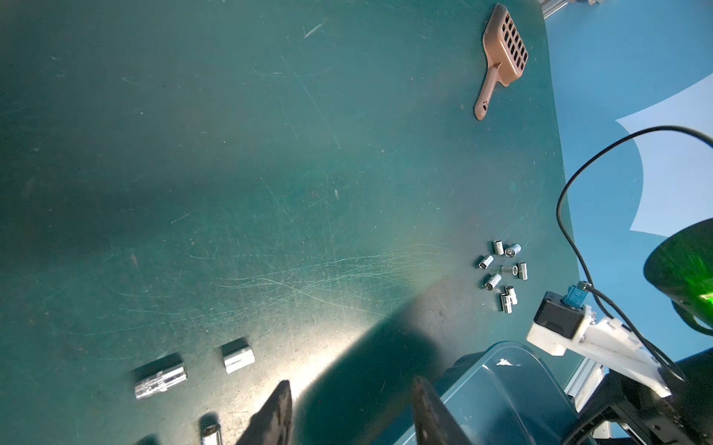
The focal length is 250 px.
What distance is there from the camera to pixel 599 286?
56.4cm

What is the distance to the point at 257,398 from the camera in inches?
7.38

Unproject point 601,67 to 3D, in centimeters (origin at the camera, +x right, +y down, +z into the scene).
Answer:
(50.2, -31.4, 50.3)

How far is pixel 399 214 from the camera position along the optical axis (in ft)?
0.882

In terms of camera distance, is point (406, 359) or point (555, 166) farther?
point (555, 166)

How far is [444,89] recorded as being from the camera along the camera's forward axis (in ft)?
1.038

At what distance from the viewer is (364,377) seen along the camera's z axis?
0.239 metres

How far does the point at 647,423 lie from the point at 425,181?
27.0 cm

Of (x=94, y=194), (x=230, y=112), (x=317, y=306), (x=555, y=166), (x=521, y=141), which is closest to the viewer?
(x=94, y=194)

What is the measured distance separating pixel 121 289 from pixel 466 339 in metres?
0.352

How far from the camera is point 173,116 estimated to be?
16.4 cm

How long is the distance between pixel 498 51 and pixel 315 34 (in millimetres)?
295

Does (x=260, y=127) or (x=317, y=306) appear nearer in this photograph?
(x=260, y=127)

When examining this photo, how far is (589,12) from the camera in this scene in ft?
1.641

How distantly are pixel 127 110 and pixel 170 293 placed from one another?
10.9 centimetres

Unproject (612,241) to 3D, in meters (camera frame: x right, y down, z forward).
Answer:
(0.559, 0.016, 0.535)

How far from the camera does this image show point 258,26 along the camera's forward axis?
0.639 feet
